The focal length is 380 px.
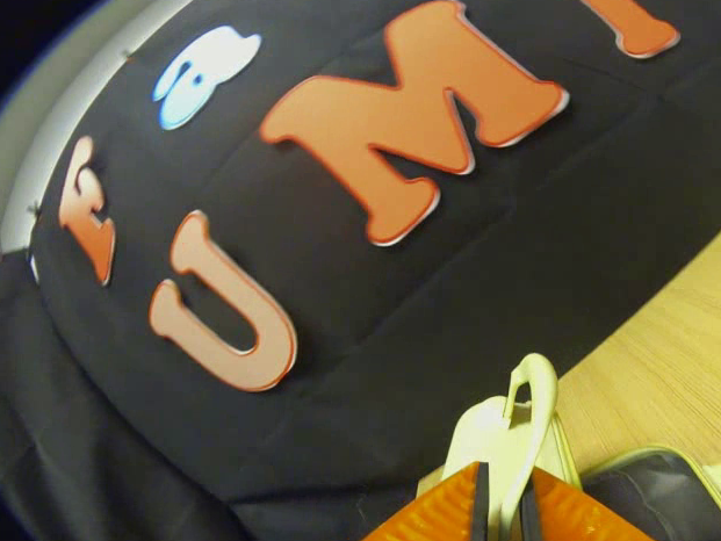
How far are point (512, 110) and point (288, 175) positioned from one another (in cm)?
31.1

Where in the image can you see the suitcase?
(672, 517)

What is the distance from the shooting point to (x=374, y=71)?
44.9 cm

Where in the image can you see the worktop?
(719, 354)

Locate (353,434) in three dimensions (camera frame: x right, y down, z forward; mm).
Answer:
(-28, 296, 554)

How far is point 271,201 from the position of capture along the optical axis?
50.9 cm

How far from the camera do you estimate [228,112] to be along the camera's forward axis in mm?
495

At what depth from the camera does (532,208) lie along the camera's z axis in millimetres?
449

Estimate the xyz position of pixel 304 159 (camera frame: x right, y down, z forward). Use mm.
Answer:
(-85, -169, 490)

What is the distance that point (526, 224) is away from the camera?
455 mm

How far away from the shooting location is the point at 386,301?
50.9 centimetres

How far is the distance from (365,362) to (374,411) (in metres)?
0.10

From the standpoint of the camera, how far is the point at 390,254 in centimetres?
49.6

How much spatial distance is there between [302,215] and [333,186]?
0.06 m

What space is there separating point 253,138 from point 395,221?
0.834 feet

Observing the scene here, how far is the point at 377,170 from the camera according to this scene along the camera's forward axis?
0.47 meters
